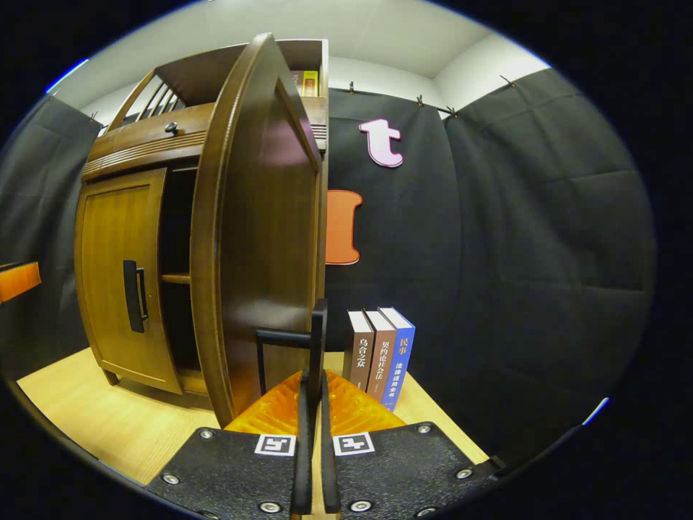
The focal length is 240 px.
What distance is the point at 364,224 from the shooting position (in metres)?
0.873

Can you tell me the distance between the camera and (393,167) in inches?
35.17

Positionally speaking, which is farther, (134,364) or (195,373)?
(195,373)

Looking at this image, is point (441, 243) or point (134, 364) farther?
point (441, 243)

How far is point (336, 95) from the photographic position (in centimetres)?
86.1

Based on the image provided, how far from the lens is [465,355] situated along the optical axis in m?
0.852

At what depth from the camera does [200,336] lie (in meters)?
0.101

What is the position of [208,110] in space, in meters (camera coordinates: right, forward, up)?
(-0.244, 0.293, 0.333)

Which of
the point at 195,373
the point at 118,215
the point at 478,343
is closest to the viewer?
the point at 118,215

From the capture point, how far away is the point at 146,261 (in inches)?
11.44

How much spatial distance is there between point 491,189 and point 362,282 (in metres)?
0.726

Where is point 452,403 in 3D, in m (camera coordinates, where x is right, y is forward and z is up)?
(0.550, 0.811, -0.749)

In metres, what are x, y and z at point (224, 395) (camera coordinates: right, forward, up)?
(-0.070, 0.103, -0.095)

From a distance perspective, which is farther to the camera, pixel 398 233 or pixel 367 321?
pixel 398 233

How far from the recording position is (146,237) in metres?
0.288

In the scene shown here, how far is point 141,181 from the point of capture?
27.6 cm

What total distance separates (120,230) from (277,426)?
464mm

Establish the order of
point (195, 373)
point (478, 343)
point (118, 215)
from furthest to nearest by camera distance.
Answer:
1. point (478, 343)
2. point (195, 373)
3. point (118, 215)

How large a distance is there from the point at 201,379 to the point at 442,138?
1.417 m

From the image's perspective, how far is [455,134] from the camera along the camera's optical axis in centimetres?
93.5

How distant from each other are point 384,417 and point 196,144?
1.504 ft

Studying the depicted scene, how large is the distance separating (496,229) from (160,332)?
1124mm

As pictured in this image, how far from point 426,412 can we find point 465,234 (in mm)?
808
